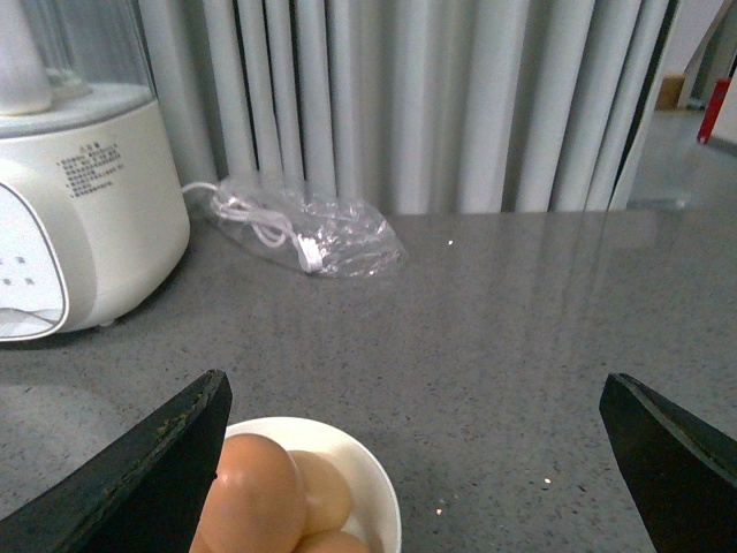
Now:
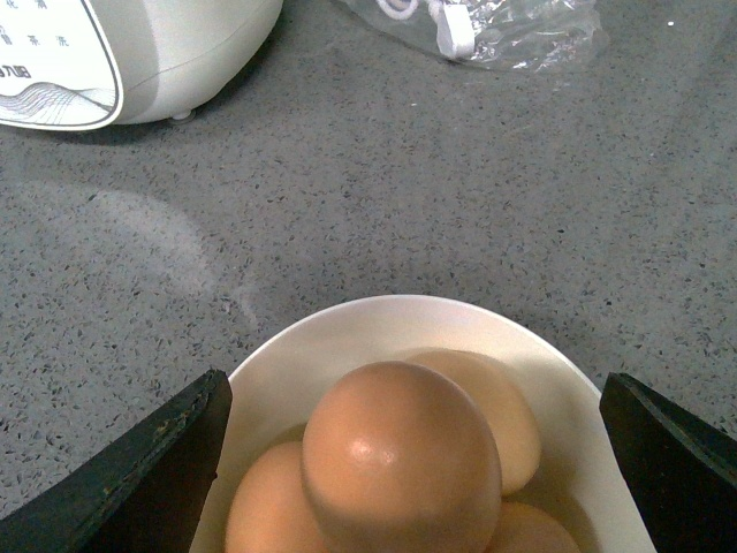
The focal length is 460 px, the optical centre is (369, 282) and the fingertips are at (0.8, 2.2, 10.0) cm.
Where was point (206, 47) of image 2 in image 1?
[133, 275]
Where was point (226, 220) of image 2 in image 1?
[142, 395]
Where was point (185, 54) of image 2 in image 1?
[117, 281]
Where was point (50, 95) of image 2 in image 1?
[7, 316]
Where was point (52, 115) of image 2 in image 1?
[4, 330]
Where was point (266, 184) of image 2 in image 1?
[174, 367]
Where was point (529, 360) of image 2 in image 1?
[343, 450]
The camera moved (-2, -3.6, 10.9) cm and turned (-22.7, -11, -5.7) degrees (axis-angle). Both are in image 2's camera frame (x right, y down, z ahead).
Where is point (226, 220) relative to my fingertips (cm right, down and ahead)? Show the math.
Same point in image 1: (142, 395)
Lens distortion: small
Without the rotation = (142, 395) rotated by (22.7, 11, 5.7) degrees = (245, 191)
Disparity in y = 191 - 220 = -29 px
Pixels from centre = 191 - 282 = -91 px
Depth = (focal length × move down - pixels from centre × move ahead) / disparity = (460 × (-3.6) - (-91) × 10.9) / (-29) = (-1656 - (-991.9)) / (-29) = -664.1 / (-29) = 22.9 cm
Right of the camera = (x - centre x) × depth / focal length = (226 - 369) × 22.9 / 460 = -7.1 cm
Down from the camera = (y - centre y) × depth / focal length = (220 - 282) × 22.9 / 460 = -3.1 cm
From the fingertips = (right, down, depth) - fingertips = (-7.1, -3.1, 22.9) - (0.8, 2.2, 10.0) = (-7.9, -5.3, 12.9) cm
Would the fingertips close on that exact spot? no
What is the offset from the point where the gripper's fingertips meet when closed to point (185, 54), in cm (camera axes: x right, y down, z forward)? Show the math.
Same point in image 1: (117, 281)
Lens distortion: small
Without the rotation = (117, 281) rotated by (22.7, 11, 5.7) degrees = (216, 75)
Disparity in x = 216 - 185 = 31 px
Pixels from centre = 216 - 369 = -153 px
Depth = (focal length × move right - pixels from centre × move ahead) / disparity = (460 × (-2) - (-153) × 10.9) / 31 = (-920 - (-1667.7)) / 31 = 747.7 / 31 = 24.1 cm
Right of the camera ≈ -9.8 cm
Down from the camera ≈ -12.1 cm
From the fingertips = (right, down, depth) - fingertips = (-9.8, -12.1, 24.1) - (0.8, 2.2, 10.0) = (-10.6, -14.3, 14.1) cm
Would the fingertips close on that exact spot? no
